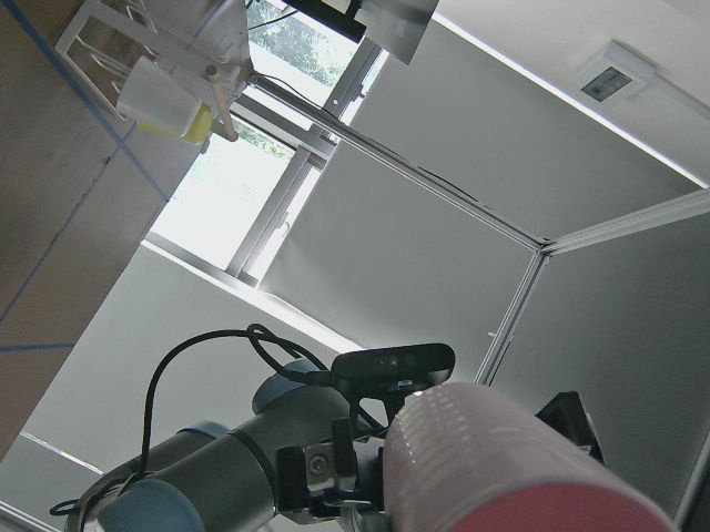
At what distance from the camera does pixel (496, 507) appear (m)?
Estimated at 0.150 m.
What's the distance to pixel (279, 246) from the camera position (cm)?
It's about 255.1 cm away.
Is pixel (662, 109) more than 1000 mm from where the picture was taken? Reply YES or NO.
YES
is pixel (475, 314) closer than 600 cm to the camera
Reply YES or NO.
YES
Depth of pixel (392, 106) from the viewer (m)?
2.736 m, roughly.
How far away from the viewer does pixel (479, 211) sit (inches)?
The camera is 54.0 in from pixel (479, 211).
